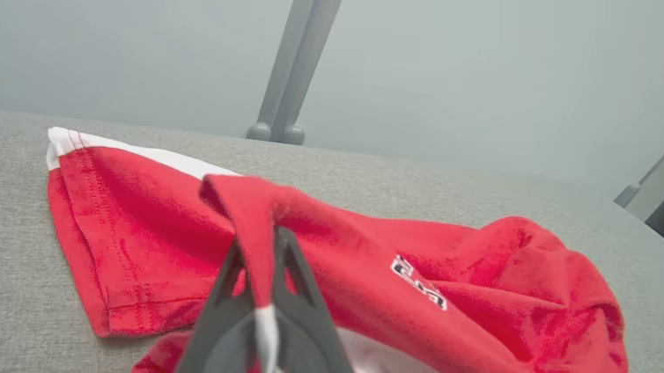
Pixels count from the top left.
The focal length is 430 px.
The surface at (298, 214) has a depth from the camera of 11.6 centimetres.
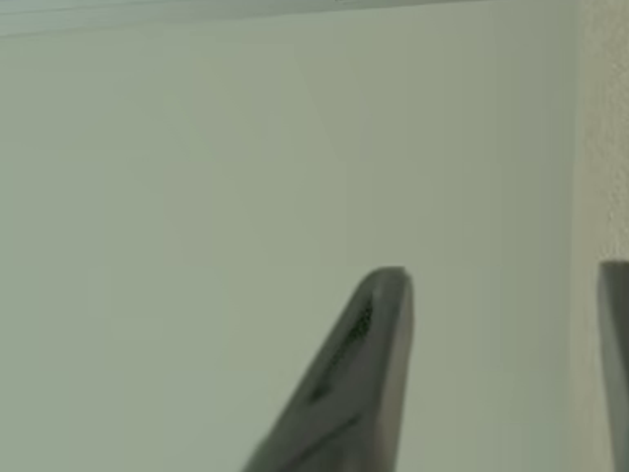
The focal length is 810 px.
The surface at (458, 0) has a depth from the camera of 72.1 centimetres.
